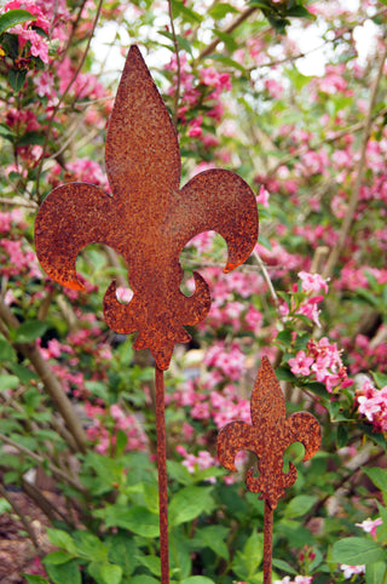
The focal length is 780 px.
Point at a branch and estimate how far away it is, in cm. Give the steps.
Position in the image: (227, 32)
Edge pixels: (197, 59), (255, 6)
Apparent span = sqrt((255 - 197)^2 + (59 - 6)^2) = 79 px
Physical span ≈ 7.9 cm
Depth = focal length * physical span / apparent span = 780 * 7.9 / 79 = 78.0 cm
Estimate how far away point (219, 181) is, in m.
0.517
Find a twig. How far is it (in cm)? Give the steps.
Position in the image: (267, 281)
Edge pixels: (254, 250), (282, 321)
Apparent span = sqrt((282 - 254)^2 + (321 - 250)^2) = 76 px
Physical span ≈ 6.5 cm
Depth = focal length * physical span / apparent span = 780 * 6.5 / 76 = 66.7 cm
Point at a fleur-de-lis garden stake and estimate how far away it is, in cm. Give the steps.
Position in the image: (148, 232)
Edge pixels: (133, 46), (166, 580)
Apparent span = sqrt((166 - 133)^2 + (580 - 46)^2) = 535 px
Physical span ≈ 35.3 cm
Depth = focal length * physical span / apparent span = 780 * 35.3 / 535 = 51.5 cm
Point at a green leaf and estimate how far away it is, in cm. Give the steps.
Position in the image: (131, 519)
Edge pixels: (94, 511), (159, 526)
Apparent span = sqrt((159 - 94)^2 + (526 - 511)^2) = 67 px
Physical span ≈ 5.5 cm
Depth = focal length * physical span / apparent span = 780 * 5.5 / 67 = 64.0 cm
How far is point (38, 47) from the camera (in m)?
0.618
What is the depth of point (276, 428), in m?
0.524
